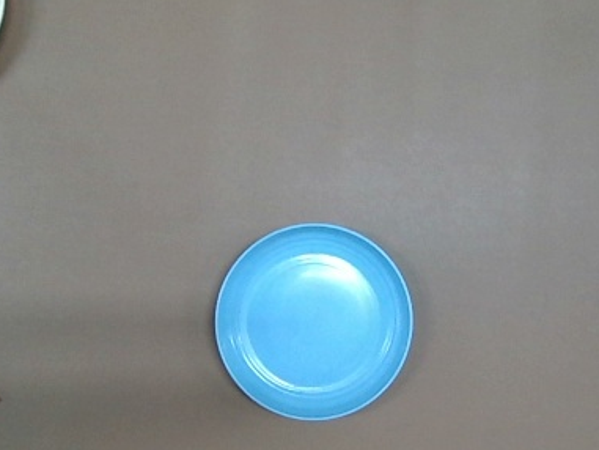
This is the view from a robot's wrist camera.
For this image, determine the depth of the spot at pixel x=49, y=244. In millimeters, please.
627 millimeters.
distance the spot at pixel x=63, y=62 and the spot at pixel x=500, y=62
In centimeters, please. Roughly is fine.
44 centimeters.
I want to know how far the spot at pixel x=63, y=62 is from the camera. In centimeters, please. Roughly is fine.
63 centimeters.
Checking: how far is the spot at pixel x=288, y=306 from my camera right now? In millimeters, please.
619 millimeters.
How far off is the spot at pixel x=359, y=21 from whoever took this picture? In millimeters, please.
630 millimeters.
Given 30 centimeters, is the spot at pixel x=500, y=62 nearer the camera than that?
No.
